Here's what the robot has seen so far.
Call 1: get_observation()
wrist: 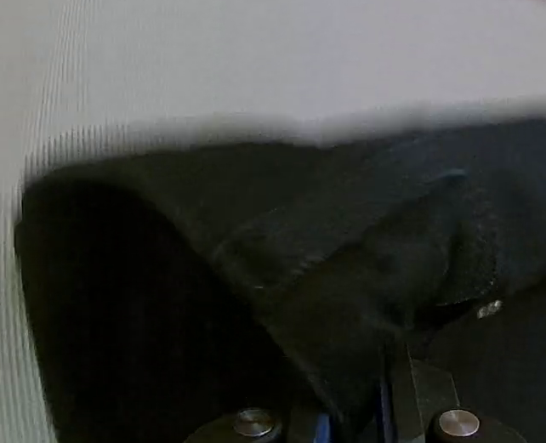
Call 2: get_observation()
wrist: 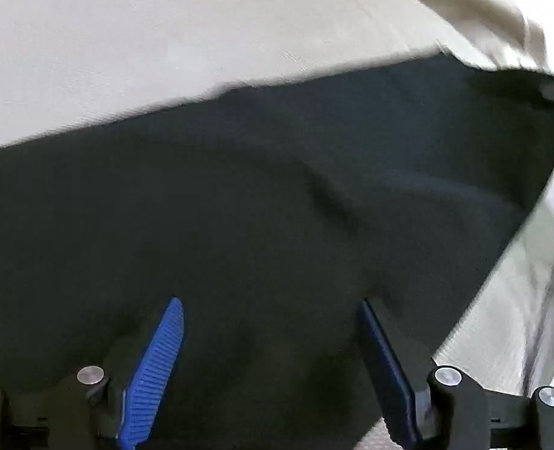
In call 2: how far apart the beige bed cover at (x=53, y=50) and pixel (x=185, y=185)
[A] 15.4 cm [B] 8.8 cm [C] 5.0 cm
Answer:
A
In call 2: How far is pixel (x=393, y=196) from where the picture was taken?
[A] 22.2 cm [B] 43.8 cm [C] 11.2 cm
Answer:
A
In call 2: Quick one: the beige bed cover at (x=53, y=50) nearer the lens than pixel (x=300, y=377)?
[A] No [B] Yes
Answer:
A
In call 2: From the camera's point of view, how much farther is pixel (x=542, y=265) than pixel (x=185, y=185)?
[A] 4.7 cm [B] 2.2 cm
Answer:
A
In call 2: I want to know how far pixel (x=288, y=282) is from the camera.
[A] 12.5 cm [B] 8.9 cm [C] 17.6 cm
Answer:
C
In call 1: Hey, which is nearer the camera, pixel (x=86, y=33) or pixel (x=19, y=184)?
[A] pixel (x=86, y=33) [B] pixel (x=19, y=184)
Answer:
B
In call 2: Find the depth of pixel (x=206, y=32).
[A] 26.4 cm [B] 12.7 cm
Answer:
A
